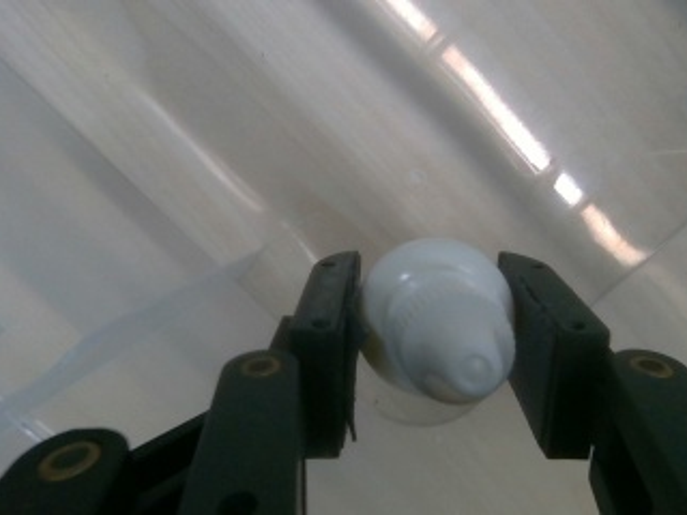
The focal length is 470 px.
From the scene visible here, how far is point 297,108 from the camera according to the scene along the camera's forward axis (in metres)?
0.157

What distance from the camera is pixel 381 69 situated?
0.151 metres

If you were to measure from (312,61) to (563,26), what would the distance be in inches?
3.20

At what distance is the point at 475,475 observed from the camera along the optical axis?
0.177 metres

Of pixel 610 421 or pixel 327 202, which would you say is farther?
pixel 327 202

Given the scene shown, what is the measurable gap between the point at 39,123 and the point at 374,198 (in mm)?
117

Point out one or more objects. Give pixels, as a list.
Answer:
- clear box floor (196,162)

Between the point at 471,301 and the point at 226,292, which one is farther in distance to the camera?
the point at 226,292

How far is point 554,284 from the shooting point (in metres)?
0.086

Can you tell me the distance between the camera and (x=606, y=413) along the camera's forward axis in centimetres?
6.7

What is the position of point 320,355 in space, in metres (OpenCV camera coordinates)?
(-0.003, 0.015, 0.074)

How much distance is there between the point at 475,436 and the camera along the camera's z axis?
0.174 m

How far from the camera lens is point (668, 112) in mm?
143

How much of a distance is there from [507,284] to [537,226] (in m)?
0.074

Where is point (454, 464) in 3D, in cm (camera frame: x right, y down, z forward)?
(4.3, 8.0, 17.7)

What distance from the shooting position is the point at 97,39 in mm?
160

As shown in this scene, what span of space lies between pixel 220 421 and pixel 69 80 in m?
0.152

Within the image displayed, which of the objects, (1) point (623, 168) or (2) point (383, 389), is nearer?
(1) point (623, 168)
